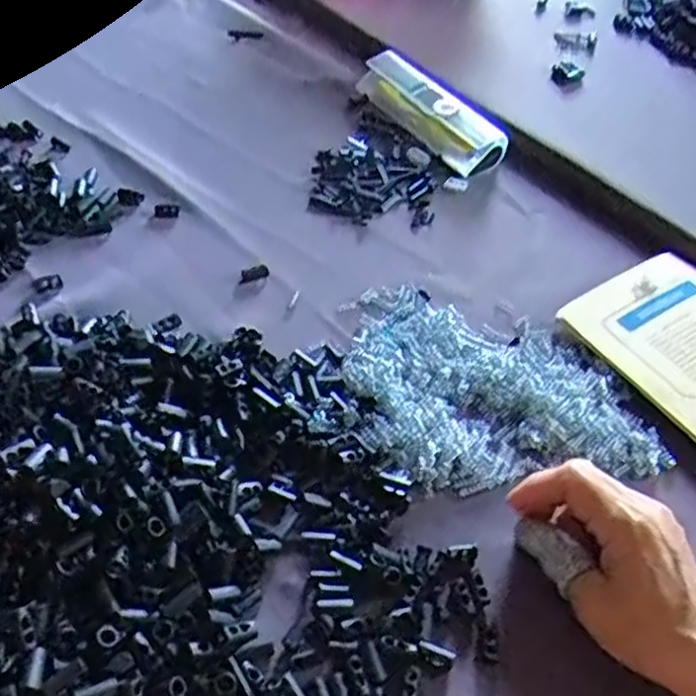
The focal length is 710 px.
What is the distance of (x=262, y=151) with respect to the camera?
1.978ft

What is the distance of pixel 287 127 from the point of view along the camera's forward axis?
0.626m

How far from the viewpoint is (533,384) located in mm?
448

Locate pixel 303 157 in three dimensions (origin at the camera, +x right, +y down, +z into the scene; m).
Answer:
(-0.038, -0.161, 0.599)

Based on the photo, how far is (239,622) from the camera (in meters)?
0.336

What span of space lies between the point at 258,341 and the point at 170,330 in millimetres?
56

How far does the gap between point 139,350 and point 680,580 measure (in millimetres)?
305

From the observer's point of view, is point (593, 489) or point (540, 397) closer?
point (593, 489)

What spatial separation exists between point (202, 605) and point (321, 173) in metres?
0.367

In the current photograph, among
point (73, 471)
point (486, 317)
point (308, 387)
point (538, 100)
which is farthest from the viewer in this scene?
point (538, 100)

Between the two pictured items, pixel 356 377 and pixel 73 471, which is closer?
pixel 73 471

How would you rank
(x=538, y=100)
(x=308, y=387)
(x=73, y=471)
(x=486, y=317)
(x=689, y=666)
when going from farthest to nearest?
(x=538, y=100), (x=486, y=317), (x=308, y=387), (x=73, y=471), (x=689, y=666)

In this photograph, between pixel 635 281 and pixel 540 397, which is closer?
pixel 540 397

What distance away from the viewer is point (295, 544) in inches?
14.52

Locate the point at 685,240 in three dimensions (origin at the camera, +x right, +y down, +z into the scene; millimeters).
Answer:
(264, -84, 555)

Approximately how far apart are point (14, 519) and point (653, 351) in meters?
0.396

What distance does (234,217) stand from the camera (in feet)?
1.779

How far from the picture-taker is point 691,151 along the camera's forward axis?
2.884ft

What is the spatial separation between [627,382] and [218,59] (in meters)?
0.484

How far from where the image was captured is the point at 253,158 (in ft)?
1.957

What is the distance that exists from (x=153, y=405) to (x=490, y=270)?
0.271 metres

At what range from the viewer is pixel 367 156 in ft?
1.956

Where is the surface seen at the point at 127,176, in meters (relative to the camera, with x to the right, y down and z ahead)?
(-0.173, -0.134, 0.556)
